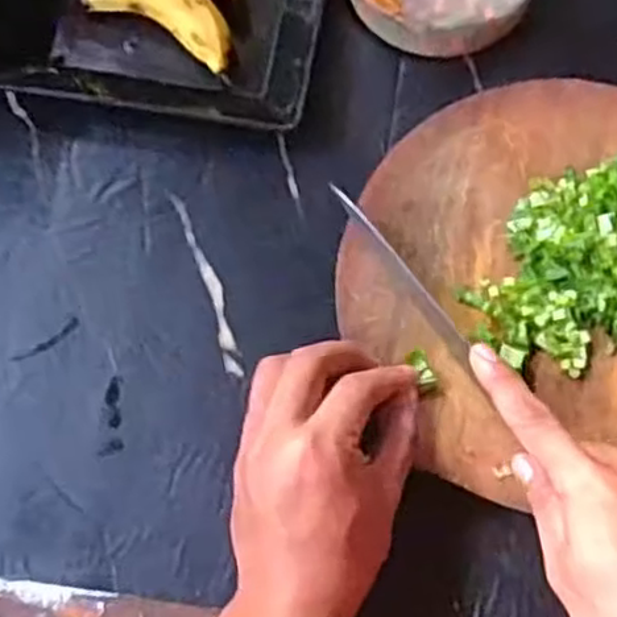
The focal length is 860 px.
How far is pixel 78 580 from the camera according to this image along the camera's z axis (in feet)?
1.58

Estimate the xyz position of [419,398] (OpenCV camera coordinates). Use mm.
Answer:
(62, 50, 473)

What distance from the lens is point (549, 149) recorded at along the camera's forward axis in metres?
0.52

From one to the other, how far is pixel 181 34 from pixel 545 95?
223mm

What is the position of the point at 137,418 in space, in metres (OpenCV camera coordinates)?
(-0.097, 0.064, 0.501)

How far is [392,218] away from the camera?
0.51m

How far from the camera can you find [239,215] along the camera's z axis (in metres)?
0.53

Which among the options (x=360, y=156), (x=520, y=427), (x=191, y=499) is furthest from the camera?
(x=360, y=156)

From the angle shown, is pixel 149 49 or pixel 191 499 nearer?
pixel 191 499

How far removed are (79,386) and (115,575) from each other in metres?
0.11

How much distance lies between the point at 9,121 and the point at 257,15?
0.17m

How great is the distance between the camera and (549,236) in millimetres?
489

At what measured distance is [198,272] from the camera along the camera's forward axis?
1.714ft

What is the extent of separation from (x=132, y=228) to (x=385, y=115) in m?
0.17

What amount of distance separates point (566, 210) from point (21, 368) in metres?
0.33

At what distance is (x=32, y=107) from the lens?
56.1 cm

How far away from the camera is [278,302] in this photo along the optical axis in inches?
20.29

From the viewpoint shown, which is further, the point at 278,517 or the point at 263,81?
the point at 263,81

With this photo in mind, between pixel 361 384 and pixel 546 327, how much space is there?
0.394 ft

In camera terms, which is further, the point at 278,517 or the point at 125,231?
the point at 125,231

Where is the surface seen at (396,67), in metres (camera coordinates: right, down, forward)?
(0.057, -0.153, 0.557)

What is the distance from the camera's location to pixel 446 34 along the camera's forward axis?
1.712 feet

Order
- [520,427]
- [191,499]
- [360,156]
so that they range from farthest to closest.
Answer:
[360,156], [191,499], [520,427]
